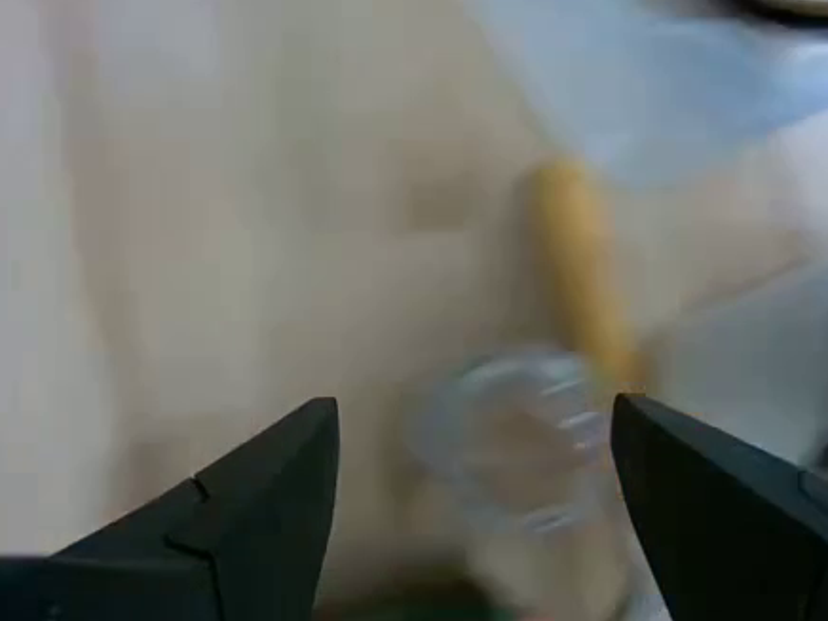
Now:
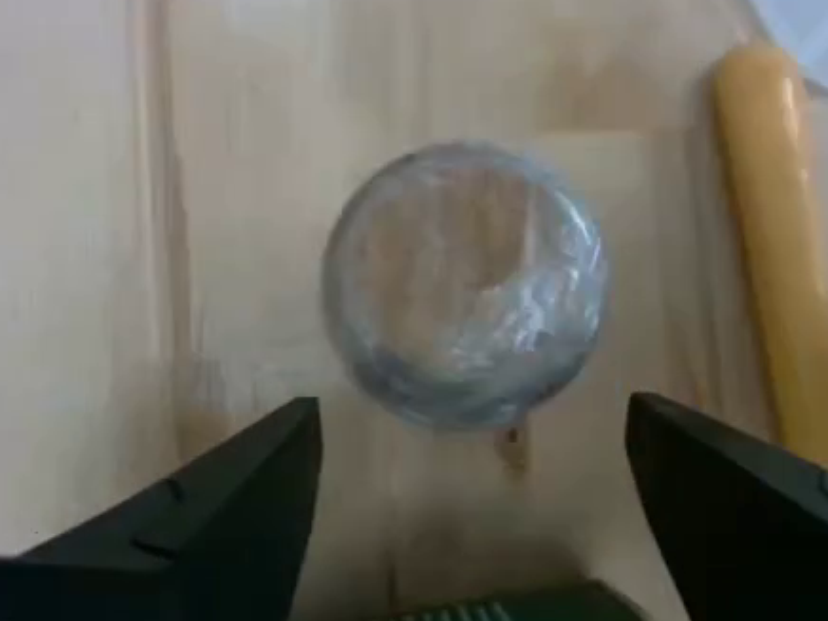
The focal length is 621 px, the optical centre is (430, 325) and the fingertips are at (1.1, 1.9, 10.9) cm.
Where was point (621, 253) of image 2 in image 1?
[467, 319]
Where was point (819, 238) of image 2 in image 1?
[616, 297]
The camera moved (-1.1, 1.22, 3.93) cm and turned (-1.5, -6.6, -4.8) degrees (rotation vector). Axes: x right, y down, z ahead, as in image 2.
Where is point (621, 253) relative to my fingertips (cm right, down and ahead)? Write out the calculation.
In image 1: (467, 319)
Lens distortion: small
Corrected for the turn = (467, 319) rotated by (1.5, 6.6, 4.8) degrees = (541, 309)
Disparity in x = 541 - 621 = -80 px
Pixels from centre = 541 - 430 = 111 px
Depth = (focal length × move right - pixels from centre × move ahead) / disparity = (621 × (-1.1) - 111 × 3.93) / (-80) = (-683.1 - 436.23) / (-80) = -1119.33 / (-80) = 14.0 cm
Right of the camera = (x - centre x) × depth / focal length = (621 - 430) × 14.0 / 621 = 4.3 cm
Down from the camera = (y - centre y) × depth / focal length = (253 - 325) × 14.0 / 621 = -1.6 cm
From the fingertips = (right, down, depth) - fingertips = (4.3, -1.6, 14.0) - (1.1, 1.9, 10.9) = (3.2, -3.5, 3.1) cm
Between the fingers? no
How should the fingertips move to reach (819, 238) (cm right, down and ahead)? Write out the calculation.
In image 1: (616, 297)
Lens distortion: small
Corrected for the turn = (616, 297) rotated by (1.5, 6.6, 4.8) degrees = (700, 299)
Disparity in x = 700 - 819 = -119 px
Pixels from centre = 700 - 430 = 270 px
Depth = (focal length × move right - pixels from centre × move ahead) / disparity = (621 × (-1.1) - 270 × 3.93) / (-119) = (-683.1 - 1061.1) / (-119) = -1744.2 / (-119) = 14.7 cm
Right of the camera ≈ 9.4 cm
Down from the camera ≈ -2.1 cm
From the fingertips = (right, down, depth) - fingertips = (9.4, -2.1, 14.7) - (1.1, 1.9, 10.9) = (8.3, -4.0, 3.8) cm
Between the fingers? no
